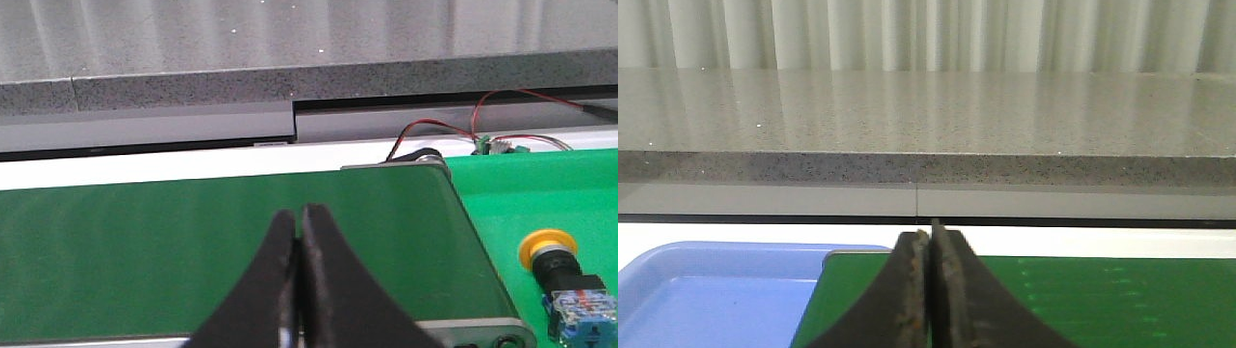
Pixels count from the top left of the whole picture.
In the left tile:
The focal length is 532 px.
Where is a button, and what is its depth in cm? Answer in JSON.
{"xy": [566, 291], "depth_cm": 32.6}
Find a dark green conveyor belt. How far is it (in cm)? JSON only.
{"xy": [170, 258], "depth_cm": 32.0}
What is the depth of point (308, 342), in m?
0.09
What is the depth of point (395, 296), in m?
0.28
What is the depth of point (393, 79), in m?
0.55
